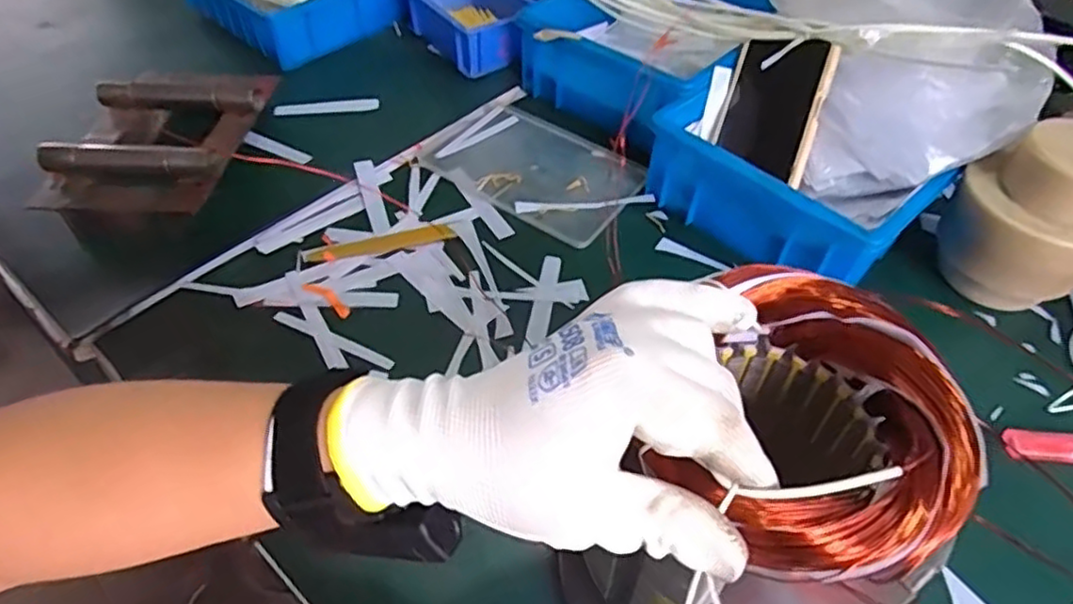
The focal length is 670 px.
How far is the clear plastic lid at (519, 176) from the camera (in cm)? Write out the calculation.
Edges: (433, 149), (598, 235)
Real size ≈ 16.9 cm
Apparent size = √((598 − 433)² + (235 − 149)²) = 186 px
Distance = focal length × real size ÷ apparent size = 670 × 16.9 ÷ 186 = 60.9 cm
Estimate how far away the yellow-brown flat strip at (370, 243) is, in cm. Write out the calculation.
Edges: (301, 260), (454, 229)
Real size ≈ 12.4 cm
Apparent size = √((454 − 301)² + (260 − 229)²) = 156 px
Distance = focal length × real size ÷ apparent size = 670 × 12.4 ÷ 156 = 53.3 cm
